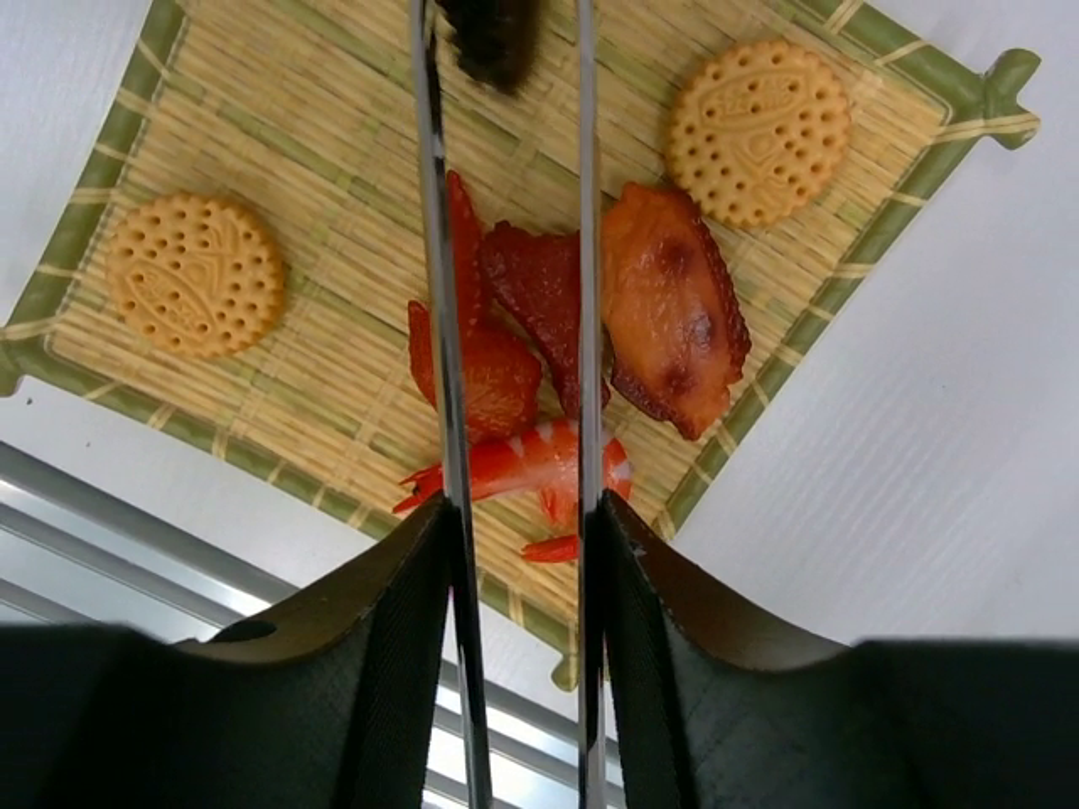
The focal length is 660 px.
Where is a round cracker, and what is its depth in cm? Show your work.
Pixel: (759, 133)
Edge pixels: (701, 70), (817, 193)
Apparent span = sqrt((817 - 701)^2 + (193 - 70)^2) = 169 px
Real span ≈ 4.5 cm
Distance = focal length * real span / apparent span = 660 * 4.5 / 169 = 17.6 cm
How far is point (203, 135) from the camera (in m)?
0.190
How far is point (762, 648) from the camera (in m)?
0.067
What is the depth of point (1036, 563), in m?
0.238
